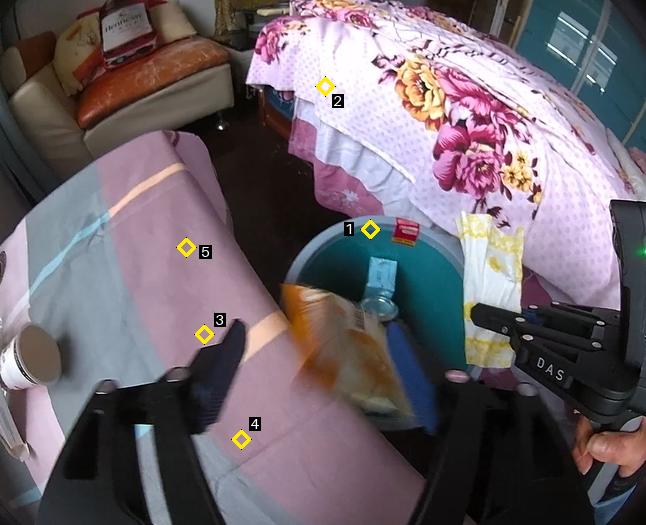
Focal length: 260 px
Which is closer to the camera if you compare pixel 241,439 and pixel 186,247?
pixel 241,439
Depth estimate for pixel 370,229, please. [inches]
12.1
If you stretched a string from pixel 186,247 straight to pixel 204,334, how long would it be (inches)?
3.1
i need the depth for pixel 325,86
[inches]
15.2
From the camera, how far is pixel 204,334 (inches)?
6.7
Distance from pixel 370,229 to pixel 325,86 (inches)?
11.3
